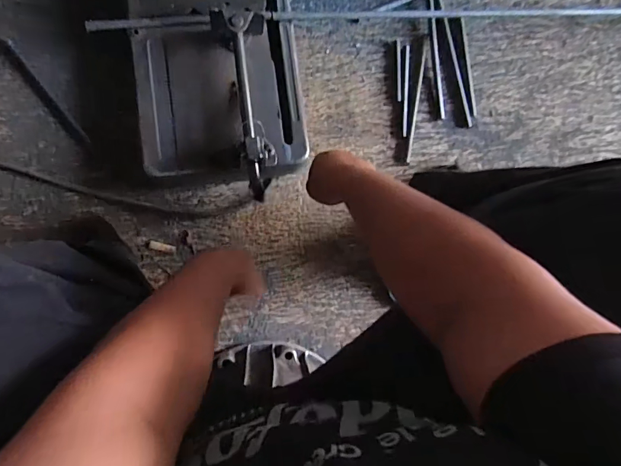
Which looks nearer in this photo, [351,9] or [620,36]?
[351,9]

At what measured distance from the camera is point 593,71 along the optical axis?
0.81 meters

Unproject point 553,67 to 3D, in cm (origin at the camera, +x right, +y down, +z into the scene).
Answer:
(45.4, -31.2, 79.5)

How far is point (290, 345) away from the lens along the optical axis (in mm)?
696

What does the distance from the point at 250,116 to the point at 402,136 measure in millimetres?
291

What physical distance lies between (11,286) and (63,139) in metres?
0.43

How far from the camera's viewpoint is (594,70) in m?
0.81

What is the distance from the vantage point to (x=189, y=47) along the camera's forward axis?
23.65 inches

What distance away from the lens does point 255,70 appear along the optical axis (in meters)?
0.63

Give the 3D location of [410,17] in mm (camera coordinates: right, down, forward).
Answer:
(180, -392, 750)

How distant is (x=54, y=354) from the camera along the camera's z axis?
12.64 inches

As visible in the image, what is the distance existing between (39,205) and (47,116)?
142mm

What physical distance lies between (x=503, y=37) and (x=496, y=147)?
0.696 ft

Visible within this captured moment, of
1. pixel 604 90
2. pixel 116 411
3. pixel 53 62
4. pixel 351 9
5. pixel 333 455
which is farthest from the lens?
pixel 604 90

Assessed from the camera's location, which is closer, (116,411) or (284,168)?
(116,411)

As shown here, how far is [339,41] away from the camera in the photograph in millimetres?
732

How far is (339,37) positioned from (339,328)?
0.51 meters

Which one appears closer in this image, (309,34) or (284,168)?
(284,168)

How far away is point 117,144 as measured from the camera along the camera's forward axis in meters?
0.67

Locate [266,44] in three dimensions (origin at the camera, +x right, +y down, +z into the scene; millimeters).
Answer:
(-69, -294, 634)

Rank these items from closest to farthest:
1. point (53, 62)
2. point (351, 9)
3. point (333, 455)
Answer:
1. point (333, 455)
2. point (53, 62)
3. point (351, 9)

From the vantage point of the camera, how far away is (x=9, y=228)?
2.053 feet

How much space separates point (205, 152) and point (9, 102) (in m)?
0.33
